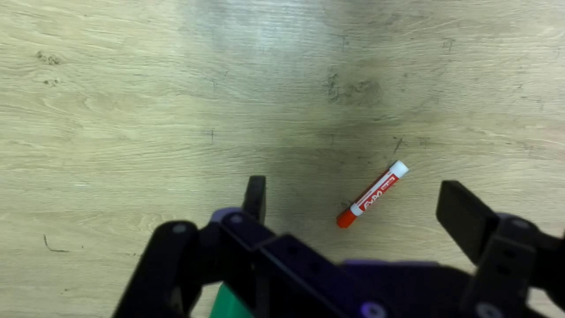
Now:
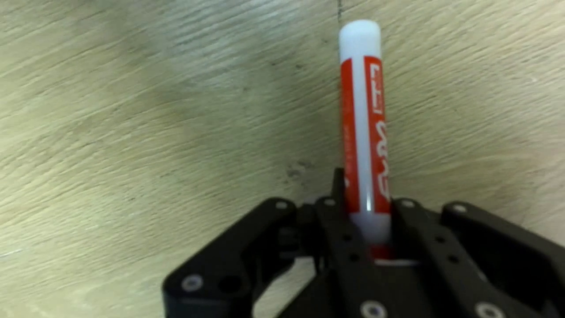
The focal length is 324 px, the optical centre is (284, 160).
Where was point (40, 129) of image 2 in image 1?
[242, 148]
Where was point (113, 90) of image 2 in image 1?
[285, 145]
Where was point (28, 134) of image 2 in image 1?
[235, 147]
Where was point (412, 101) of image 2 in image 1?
[406, 198]
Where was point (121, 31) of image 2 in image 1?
[302, 124]
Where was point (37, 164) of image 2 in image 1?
[231, 161]
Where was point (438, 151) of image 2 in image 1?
[407, 222]
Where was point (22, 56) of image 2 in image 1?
[253, 116]
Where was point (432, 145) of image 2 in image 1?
[406, 218]
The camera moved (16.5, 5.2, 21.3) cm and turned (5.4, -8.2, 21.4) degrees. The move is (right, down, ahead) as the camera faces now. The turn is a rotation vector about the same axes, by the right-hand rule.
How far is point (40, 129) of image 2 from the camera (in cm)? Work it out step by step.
Match in image 1: (242, 148)
Lens distortion: small
Corrected for the turn = (242, 148) rotated by (-5.4, 8.2, -21.4) degrees = (292, 185)
Parallax in x = 292 − 40 = 252 px
Pixels from centre = 292 − 284 = 8 px
Depth = (focal length × move right − pixels from centre × move ahead) / parallax = (324 × 16.5 − 8 × 21.3) / 252 = (5346 − 170.4) / 252 = 5175.6 / 252 = 20.5 cm
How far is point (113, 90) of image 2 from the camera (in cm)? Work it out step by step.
Match in image 1: (285, 145)
Lens distortion: small
Corrected for the turn = (285, 145) rotated by (-5.4, 8.2, -21.4) degrees = (331, 167)
Parallax in x = 331 − 113 = 218 px
Pixels from centre = 331 − 284 = 47 px
Depth = (focal length × move right − pixels from centre × move ahead) / parallax = (324 × 16.5 − 47 × 21.3) / 218 = (5346 − 1001.1) / 218 = 4344.9 / 218 = 19.9 cm
